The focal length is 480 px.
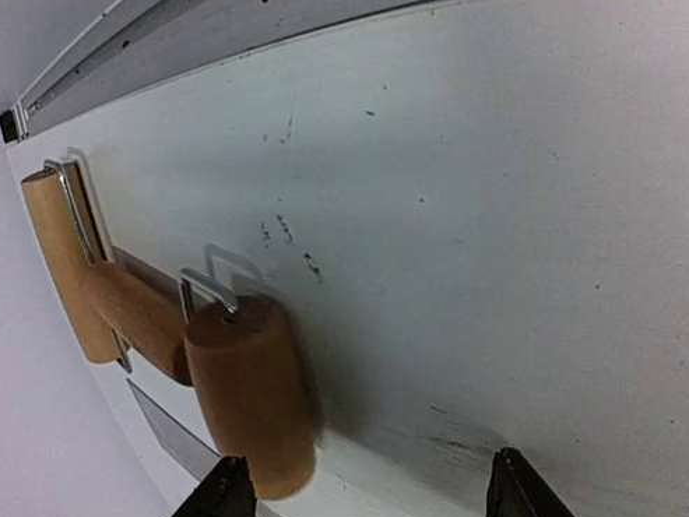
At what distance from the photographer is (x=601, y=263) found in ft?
0.212

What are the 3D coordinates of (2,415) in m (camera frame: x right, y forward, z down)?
(-0.372, 0.414, 0.174)

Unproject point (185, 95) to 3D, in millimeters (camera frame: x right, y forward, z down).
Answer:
(-44, 122, -44)

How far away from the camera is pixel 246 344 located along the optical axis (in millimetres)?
116

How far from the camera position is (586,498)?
0.276 feet

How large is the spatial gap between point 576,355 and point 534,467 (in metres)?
0.033

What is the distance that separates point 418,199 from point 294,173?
3.2 cm

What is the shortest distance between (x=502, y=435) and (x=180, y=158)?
115 mm

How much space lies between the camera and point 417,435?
0.113 metres

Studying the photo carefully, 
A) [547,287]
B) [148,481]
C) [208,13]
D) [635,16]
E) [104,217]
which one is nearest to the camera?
[635,16]

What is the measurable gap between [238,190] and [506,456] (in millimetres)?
90

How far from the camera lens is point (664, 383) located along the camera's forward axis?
0.064 metres

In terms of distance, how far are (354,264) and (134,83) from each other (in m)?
0.125

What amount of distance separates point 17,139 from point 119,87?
1.076ft

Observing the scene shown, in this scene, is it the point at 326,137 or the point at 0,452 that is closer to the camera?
the point at 326,137

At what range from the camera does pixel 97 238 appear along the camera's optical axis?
0.751ft

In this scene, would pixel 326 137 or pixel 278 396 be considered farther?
pixel 278 396

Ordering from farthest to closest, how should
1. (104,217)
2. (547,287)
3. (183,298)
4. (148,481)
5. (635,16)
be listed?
(148,481)
(104,217)
(183,298)
(547,287)
(635,16)

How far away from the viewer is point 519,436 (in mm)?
90

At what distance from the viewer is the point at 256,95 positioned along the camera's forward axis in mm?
102

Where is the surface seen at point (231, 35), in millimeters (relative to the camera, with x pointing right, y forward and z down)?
(-31, 117, -59)

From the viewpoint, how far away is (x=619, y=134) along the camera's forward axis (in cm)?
5.5

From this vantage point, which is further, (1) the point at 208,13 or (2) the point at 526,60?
(1) the point at 208,13
